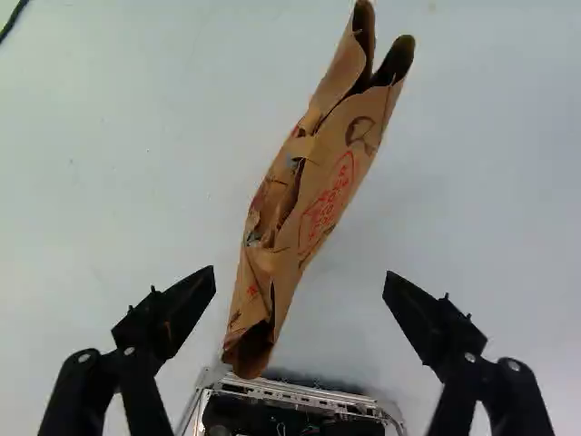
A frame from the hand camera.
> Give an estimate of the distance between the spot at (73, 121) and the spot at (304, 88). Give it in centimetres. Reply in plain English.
52.7 cm
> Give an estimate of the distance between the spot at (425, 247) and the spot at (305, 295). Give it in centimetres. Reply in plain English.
33.6 cm
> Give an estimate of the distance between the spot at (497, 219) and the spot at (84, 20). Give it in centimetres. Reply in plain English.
104.5 cm
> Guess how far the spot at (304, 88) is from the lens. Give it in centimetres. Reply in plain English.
Its depth is about 46.3 cm.
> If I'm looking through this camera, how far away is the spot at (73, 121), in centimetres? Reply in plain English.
Depth: 47.1 cm.
